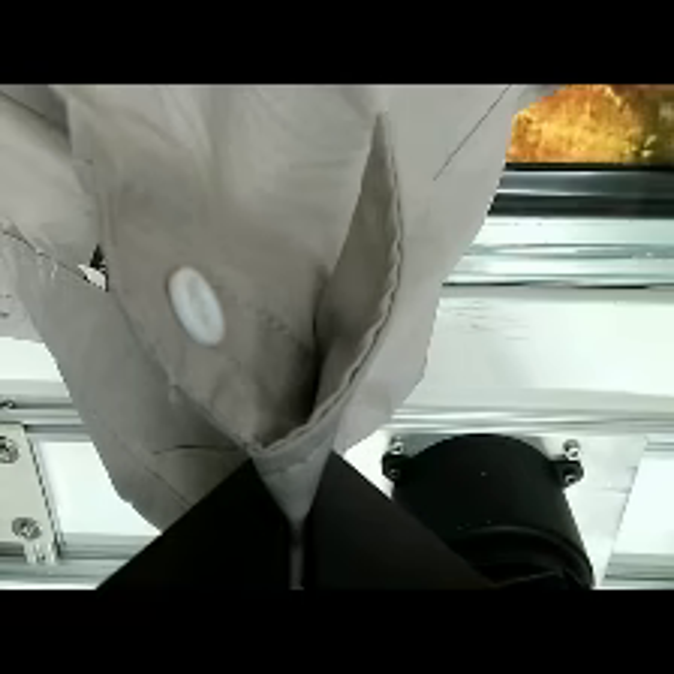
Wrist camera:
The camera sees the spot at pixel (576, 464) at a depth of 0.42 m.
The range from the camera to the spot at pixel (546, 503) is 0.38 m.
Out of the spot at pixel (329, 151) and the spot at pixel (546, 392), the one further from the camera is the spot at pixel (546, 392).
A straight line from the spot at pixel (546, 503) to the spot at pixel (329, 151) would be 0.23 m long.
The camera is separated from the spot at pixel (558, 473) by 0.42 m.
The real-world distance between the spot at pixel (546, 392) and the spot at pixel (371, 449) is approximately 0.11 m.
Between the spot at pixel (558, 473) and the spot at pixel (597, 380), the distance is 0.06 m.
